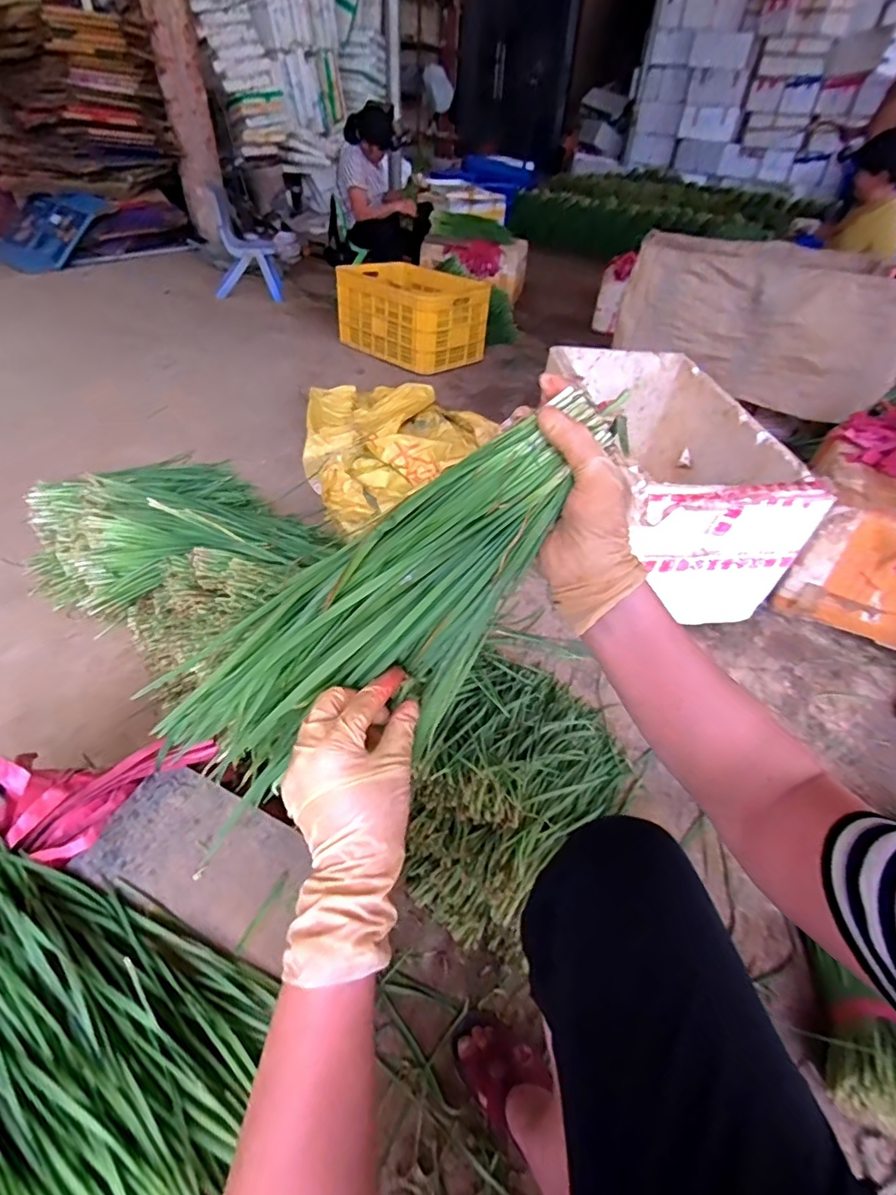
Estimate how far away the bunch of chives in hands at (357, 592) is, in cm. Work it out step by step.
Endpoints: (167, 748), (560, 453)
Actual span ≈ 33.8 cm
Apparent span = √((560 - 167)² + (748 - 453)²) = 491 px
Focal length ≈ 530 px
Depth = focal length × actual span / apparent span = 530 × 33.8 / 491 = 36.5 cm
